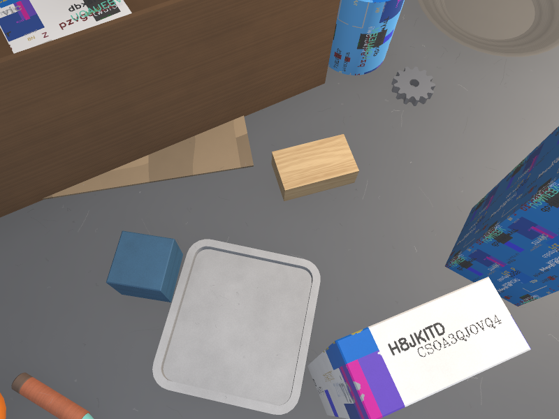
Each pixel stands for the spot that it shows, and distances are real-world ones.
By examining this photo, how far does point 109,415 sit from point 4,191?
218 mm

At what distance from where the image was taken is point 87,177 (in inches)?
17.69

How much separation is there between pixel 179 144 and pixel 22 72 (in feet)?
0.58

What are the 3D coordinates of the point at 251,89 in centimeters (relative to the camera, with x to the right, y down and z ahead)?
(-2.8, -12.1, 45.5)

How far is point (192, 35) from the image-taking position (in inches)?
14.13

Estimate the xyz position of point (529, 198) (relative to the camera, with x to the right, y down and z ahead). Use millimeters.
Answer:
(163, -7, 294)

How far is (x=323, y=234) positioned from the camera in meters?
0.44

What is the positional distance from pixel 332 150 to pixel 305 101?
8.4 cm

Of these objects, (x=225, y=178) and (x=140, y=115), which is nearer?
(x=140, y=115)

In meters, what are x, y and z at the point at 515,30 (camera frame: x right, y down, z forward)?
(0.285, -0.217, 0.546)

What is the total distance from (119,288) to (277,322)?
140 mm

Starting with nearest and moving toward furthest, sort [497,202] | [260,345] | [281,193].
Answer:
[497,202] < [260,345] < [281,193]

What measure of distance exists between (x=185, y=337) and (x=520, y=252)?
0.28 metres

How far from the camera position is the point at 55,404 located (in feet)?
1.18

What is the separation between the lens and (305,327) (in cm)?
39.2

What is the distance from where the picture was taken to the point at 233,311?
0.40m

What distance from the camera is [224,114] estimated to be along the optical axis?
47.0 cm

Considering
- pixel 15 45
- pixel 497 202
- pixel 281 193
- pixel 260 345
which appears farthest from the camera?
pixel 15 45

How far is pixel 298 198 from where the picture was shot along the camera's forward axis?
0.45 metres

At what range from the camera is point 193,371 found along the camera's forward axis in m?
0.38

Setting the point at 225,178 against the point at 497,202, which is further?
the point at 225,178

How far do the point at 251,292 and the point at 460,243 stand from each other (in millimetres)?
198
